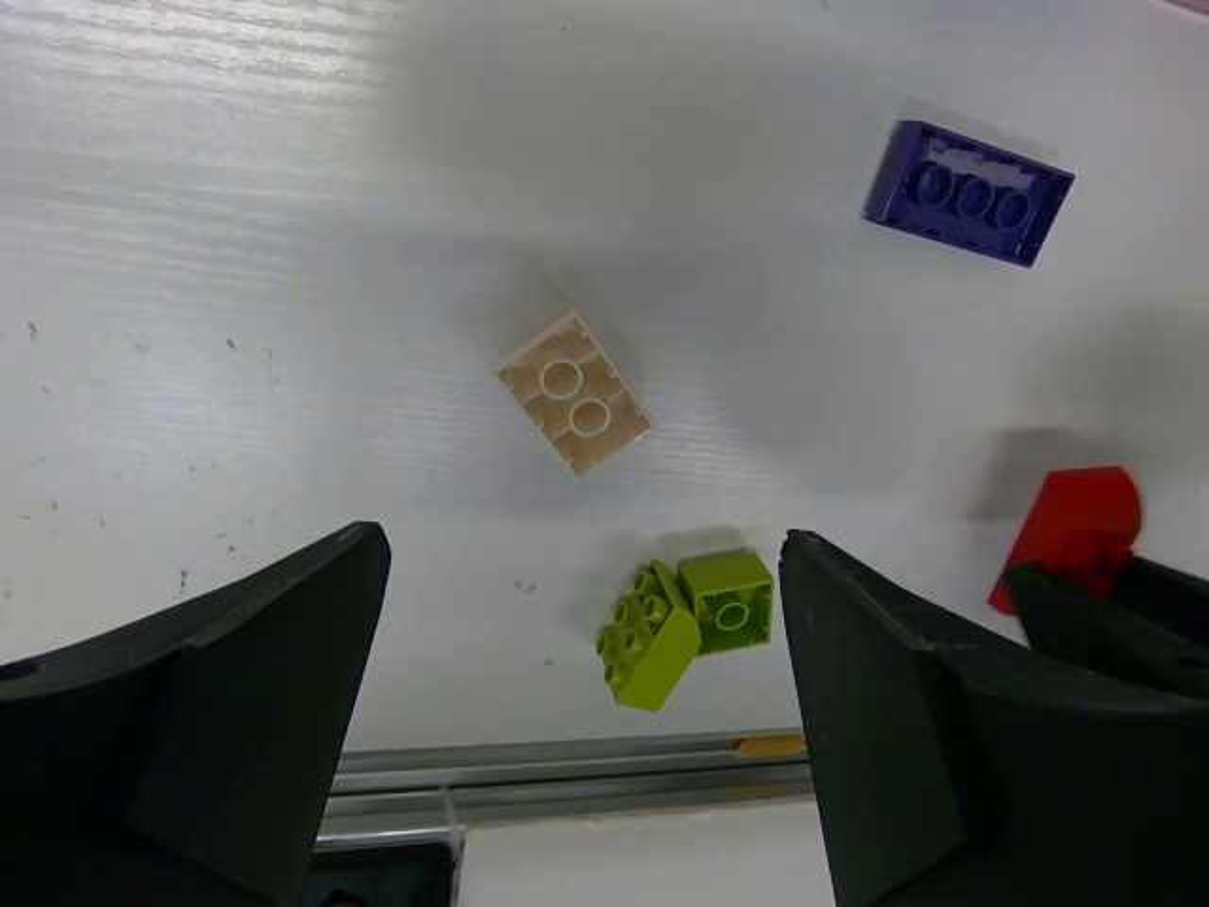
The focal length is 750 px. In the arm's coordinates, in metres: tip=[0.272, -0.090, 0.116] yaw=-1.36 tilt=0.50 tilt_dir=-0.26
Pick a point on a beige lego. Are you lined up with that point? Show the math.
Beige lego: at (563, 378)
Going straight down, the gripper lands at: (519, 398)
Error right in the picture ≈ 0.013 m
Error up in the picture ≈ 0.005 m
Picture right, in the arm's axes = (cos(yaw), sin(yaw)) = (cos(-1.36), sin(-1.36)) = (0.209, -0.978)
Picture up, in the arm's axes = (-sin(yaw), cos(yaw)) = (0.978, 0.209)
Move = error right × picture right + error up × picture up = 0.013 × (0.209, -0.978) + 0.005 × (0.978, 0.209) = (0.008, -0.012) m
New position = tip + move = (0.272, -0.090) + (0.008, -0.012) = (0.280, -0.102) m
Length of the move = √(0.008² + (-0.012)²) = 0.014 m
Lined up (within 0.02 m)? 0.014 < 0.02, so yes
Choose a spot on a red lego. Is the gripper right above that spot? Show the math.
Red lego: at (1081, 530)
Going straight down, the gripper lands at: (519, 398)
Error right in the picture ≈ 0.195 m
Error up in the picture ≈ -0.056 m
Picture right, in the arm's axes = (cos(yaw), sin(yaw)) = (cos(-1.36), sin(-1.36)) = (0.209, -0.978)
Picture up, in the arm's axes = (-sin(yaw), cos(yaw)) = (0.978, 0.209)
Move = error right × picture right + error up × picture up = 0.195 × (0.209, -0.978) + (-0.056) × (0.978, 0.209) = (-0.014, -0.202) m
New position = tip + move = (0.272, -0.090) + (-0.014, -0.202) = (0.258, -0.292) m
Length of the move = √((-0.014)² + (-0.202)²) = 0.202 m
Lined up (within 0.02 m)? 0.202 ≥ 0.02, so no
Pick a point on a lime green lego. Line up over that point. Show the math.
Lime green lego: at (648, 647)
Going straight down, the gripper lands at: (519, 398)
Error right in the picture ≈ 0.041 m
Error up in the picture ≈ -0.097 m
Picture right, in the arm's axes = (cos(yaw), sin(yaw)) = (cos(-1.36), sin(-1.36)) = (0.209, -0.978)
Picture up, in the arm's axes = (-sin(yaw), cos(yaw)) = (0.978, 0.209)
Move = error right × picture right + error up × picture up = 0.041 × (0.209, -0.978) + (-0.097) × (0.978, 0.209) = (-0.086, -0.060) m
New position = tip + move = (0.272, -0.090) + (-0.086, -0.060) = (0.186, -0.150) m
Length of the move = √((-0.086)² + (-0.060)²) = 0.105 m
Already lined up (within 0.02 m)? 0.105 ≥ 0.02, so no
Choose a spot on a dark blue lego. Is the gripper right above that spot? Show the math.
Dark blue lego: at (947, 188)
Going straight down, the gripper lands at: (519, 398)
Error right in the picture ≈ 0.140 m
Error up in the picture ≈ 0.058 m
Picture right, in the arm's axes = (cos(yaw), sin(yaw)) = (cos(-1.36), sin(-1.36)) = (0.209, -0.978)
Picture up, in the arm's axes = (-sin(yaw), cos(yaw)) = (0.978, 0.209)
Move = error right × picture right + error up × picture up = 0.140 × (0.209, -0.978) + 0.058 × (0.978, 0.209) = (0.086, -0.125) m
New position = tip + move = (0.272, -0.090) + (0.086, -0.125) = (0.358, -0.215) m
Length of the move = √(0.086² + (-0.125)²) = 0.152 m
Lined up (within 0.02 m)? 0.152 ≥ 0.02, so no
